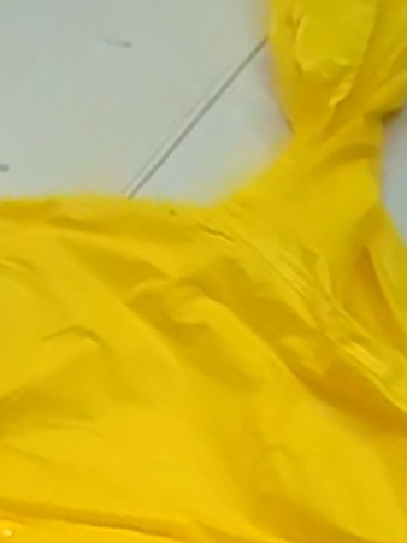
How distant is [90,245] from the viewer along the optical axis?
26.41 inches

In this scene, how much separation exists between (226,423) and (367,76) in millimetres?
382

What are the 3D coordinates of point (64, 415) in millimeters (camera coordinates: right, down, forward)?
(-99, 103, 583)

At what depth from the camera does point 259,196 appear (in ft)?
2.21

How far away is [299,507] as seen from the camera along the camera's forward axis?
52.3 cm

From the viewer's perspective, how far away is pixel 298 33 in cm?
78.3

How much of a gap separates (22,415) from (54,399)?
0.03 meters

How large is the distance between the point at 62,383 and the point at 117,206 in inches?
6.82

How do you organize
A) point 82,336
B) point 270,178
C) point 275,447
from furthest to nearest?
point 270,178 → point 82,336 → point 275,447

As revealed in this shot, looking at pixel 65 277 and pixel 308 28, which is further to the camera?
pixel 308 28

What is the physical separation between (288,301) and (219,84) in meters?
0.32

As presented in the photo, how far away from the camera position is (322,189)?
69.1 centimetres

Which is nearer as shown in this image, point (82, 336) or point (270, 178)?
point (82, 336)

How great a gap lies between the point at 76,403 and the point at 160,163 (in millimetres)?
273

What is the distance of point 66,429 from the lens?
579 millimetres

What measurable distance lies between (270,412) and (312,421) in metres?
0.03

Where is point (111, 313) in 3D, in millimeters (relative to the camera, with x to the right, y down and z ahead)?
(-71, 32, 634)

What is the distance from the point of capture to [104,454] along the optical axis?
0.57m

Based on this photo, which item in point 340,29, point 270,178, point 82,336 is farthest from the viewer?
point 340,29

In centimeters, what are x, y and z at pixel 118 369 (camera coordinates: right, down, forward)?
(-6.3, 7.2, 60.6)

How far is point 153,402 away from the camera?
0.59 m

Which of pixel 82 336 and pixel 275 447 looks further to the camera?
pixel 82 336

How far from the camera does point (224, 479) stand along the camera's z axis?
0.55 m
